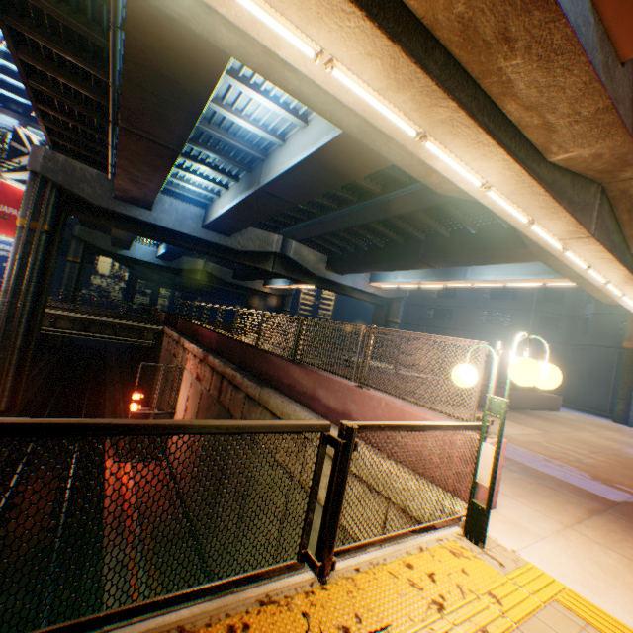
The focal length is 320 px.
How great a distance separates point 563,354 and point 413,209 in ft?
90.5

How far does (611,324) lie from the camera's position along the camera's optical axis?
92.2 ft

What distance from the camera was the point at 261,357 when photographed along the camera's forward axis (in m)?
9.96

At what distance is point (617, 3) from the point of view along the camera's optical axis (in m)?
4.82

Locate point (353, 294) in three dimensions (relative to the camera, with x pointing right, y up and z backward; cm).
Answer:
(385, 231, -3288)

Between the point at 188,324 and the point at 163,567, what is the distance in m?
12.2

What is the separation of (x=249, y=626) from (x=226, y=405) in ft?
31.7

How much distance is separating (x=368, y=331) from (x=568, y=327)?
36.5 meters

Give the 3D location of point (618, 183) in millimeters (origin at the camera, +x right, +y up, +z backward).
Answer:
(8697, 3829, -9109)

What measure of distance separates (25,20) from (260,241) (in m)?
16.7

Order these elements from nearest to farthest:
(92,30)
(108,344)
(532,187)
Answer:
(532,187)
(92,30)
(108,344)

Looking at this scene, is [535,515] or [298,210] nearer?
[535,515]

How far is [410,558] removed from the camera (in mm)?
2895

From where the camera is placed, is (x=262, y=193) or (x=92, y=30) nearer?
(x=92, y=30)

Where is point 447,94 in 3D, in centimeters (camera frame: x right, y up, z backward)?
(220, 374, -532)

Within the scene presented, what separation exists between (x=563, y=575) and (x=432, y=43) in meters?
7.18

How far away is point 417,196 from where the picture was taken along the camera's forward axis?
16.7 m

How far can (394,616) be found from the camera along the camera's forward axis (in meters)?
2.23

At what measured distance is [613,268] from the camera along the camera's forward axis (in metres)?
11.4

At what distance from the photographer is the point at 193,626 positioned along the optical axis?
1894 millimetres

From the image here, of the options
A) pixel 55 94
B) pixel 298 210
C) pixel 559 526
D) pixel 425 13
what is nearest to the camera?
pixel 559 526

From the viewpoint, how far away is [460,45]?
16.7 ft
